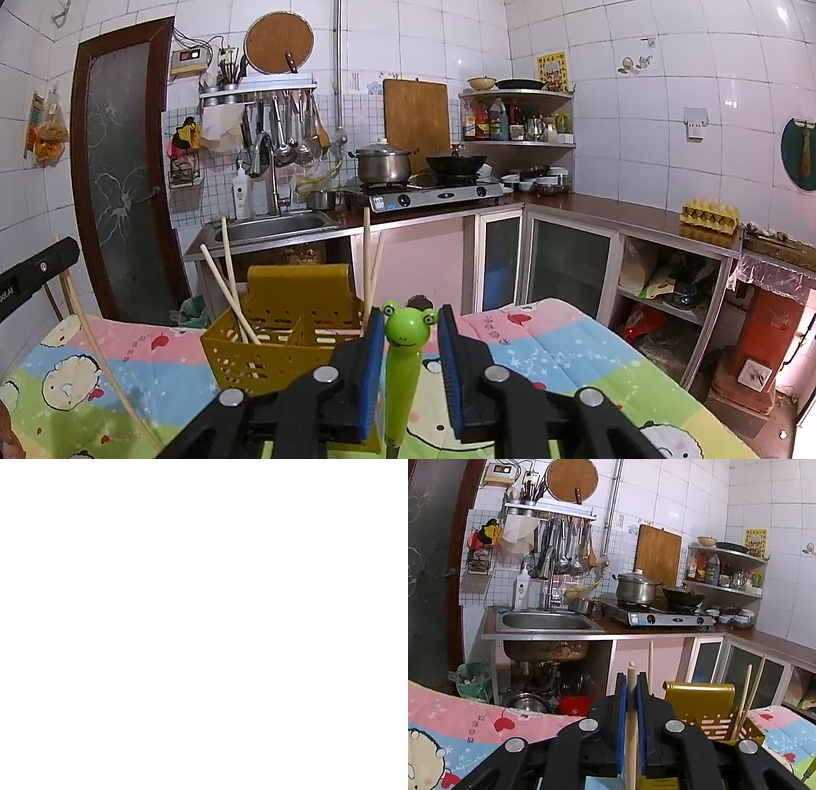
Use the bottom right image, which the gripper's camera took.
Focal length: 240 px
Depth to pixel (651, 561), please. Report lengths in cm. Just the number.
178.4
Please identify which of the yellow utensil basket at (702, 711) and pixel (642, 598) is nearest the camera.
yellow utensil basket at (702, 711)
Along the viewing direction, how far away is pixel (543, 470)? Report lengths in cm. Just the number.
125.5
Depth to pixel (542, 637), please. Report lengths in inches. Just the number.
37.7
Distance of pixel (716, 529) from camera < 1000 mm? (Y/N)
N.
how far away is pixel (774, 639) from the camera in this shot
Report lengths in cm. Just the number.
158.2
